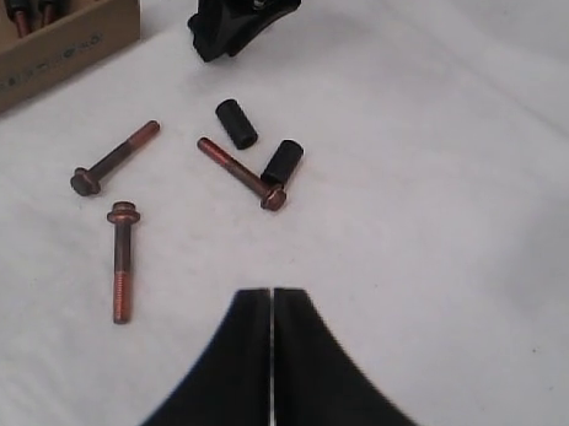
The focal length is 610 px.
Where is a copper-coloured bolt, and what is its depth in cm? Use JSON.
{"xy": [85, 181], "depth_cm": 38.8}
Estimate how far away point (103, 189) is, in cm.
40.5
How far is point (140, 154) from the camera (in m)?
0.424
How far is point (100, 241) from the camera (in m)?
0.385
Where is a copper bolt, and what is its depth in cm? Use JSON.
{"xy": [273, 195], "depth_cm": 40.4}
